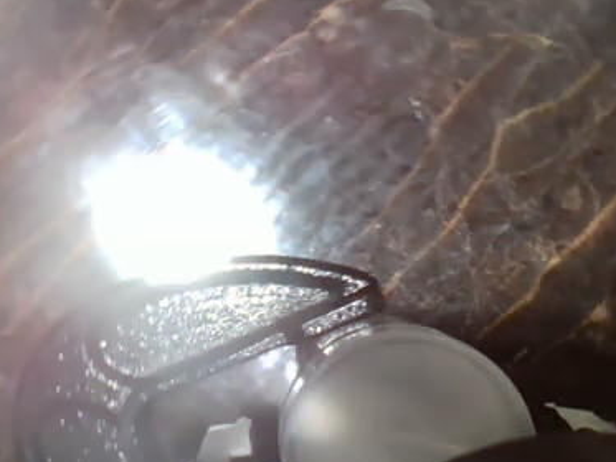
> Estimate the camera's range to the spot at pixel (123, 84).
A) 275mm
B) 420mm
A
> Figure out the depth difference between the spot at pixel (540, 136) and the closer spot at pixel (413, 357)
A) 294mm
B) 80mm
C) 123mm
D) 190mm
B
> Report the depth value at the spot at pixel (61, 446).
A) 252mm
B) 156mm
A
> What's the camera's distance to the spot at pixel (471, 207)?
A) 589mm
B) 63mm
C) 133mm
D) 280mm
D
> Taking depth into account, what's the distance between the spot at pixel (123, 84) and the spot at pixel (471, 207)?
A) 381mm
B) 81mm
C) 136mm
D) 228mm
C
